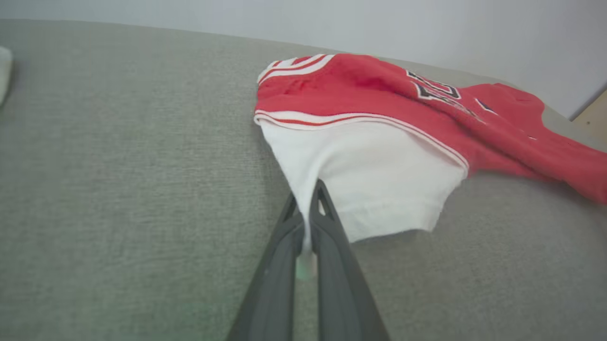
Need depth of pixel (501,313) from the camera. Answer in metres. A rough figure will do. 0.14
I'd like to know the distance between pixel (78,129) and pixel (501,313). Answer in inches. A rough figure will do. 12
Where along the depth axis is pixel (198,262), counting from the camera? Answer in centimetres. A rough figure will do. 11
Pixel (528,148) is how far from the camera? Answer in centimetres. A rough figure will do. 20
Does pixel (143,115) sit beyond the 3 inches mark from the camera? Yes
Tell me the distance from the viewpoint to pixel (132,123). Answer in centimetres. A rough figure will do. 15
